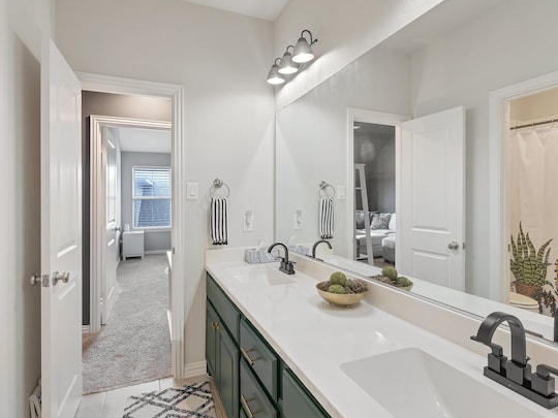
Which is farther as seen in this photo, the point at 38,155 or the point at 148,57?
the point at 148,57

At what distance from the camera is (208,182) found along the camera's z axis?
2361mm

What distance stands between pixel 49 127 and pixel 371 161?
150cm

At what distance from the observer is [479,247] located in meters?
1.07

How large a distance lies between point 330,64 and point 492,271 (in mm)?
1388

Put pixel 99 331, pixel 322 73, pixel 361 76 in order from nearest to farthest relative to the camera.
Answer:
pixel 361 76
pixel 322 73
pixel 99 331

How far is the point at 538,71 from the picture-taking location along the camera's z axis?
34.7 inches

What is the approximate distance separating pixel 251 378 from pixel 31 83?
1808 millimetres

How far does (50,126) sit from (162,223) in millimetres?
6677

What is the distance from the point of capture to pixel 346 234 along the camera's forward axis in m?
1.81

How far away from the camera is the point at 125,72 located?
214 cm

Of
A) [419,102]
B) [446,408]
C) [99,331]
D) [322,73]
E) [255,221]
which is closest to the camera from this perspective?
[446,408]

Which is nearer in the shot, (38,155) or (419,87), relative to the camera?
(419,87)

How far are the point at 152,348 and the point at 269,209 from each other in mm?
1618

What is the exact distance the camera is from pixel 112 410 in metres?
1.98

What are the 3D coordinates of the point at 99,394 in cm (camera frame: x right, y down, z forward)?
(-122, 126, 213)

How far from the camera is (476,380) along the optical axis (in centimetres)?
85

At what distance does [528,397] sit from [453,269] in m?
0.47

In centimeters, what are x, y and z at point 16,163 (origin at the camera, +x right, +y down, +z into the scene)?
(-118, -20, 141)

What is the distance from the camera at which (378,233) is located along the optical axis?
1.56m

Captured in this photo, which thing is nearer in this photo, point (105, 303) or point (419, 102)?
point (419, 102)

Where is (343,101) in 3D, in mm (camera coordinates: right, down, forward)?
(355, -594, 1771)

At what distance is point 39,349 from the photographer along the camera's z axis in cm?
174
